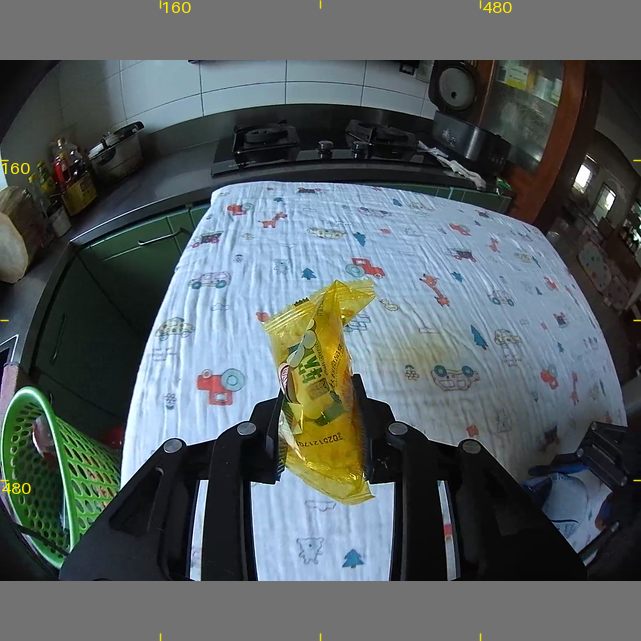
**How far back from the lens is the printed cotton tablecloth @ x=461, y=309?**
10.4 inches

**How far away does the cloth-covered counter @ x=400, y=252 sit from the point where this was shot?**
12.4 inches

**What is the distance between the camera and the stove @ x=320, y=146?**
22.6 inches

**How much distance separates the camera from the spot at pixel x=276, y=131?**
23.1 inches

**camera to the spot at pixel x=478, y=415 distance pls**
7.5 inches

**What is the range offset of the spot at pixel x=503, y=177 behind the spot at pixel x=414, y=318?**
18.6 inches

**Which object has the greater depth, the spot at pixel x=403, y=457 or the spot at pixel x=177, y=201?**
The spot at pixel x=177, y=201

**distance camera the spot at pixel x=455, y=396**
7.9 inches

